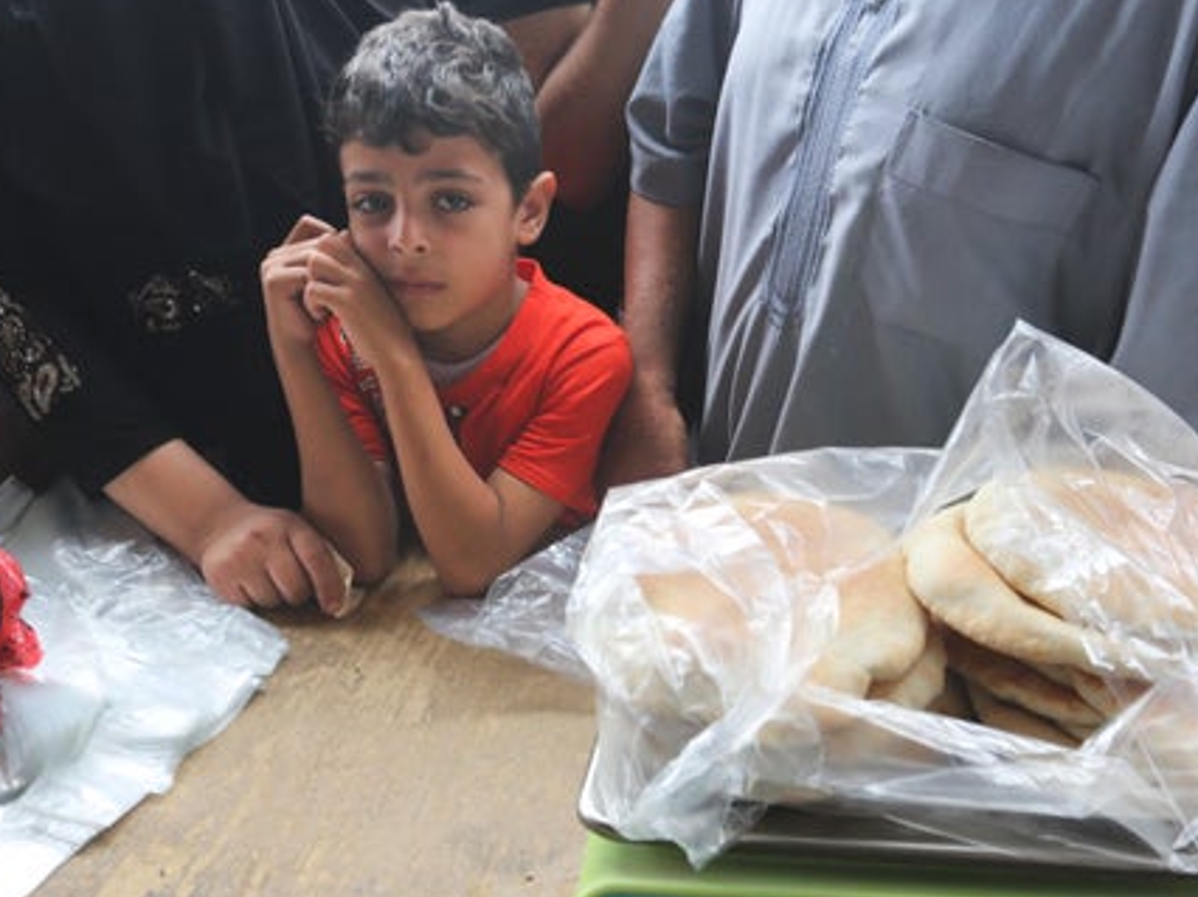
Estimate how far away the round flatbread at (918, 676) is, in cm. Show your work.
Edge pixels: (870, 699), (938, 636)
Physical size ≈ 4.7 cm
Size in pixels = √((938 − 870)² + (699 − 636)²) = 93 px
Focal length ≈ 1170 px
Depth = focal length × physical size / size in pixels = 1170 × 4.7 / 93 = 59.1 cm
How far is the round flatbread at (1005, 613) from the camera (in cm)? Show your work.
Edge pixels: (941, 510), (1109, 674)
Physical size ≈ 11.6 cm
Size in pixels = √((1109 − 941)² + (674 − 510)²) = 235 px
Depth = focal length × physical size / size in pixels = 1170 × 11.6 / 235 = 57.8 cm
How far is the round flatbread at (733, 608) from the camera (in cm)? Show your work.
Edge pixels: (573, 635), (920, 606)
Physical size ≈ 18.2 cm
Size in pixels = √((920 − 573)² + (635 − 606)²) = 348 px
Depth = focal length × physical size / size in pixels = 1170 × 18.2 / 348 = 61.2 cm
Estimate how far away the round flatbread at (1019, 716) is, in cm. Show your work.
Edge pixels: (966, 691), (1079, 746)
Physical size ≈ 6.5 cm
Size in pixels = √((1079 − 966)² + (746 − 691)²) = 126 px
Depth = focal length × physical size / size in pixels = 1170 × 6.5 / 126 = 60.4 cm
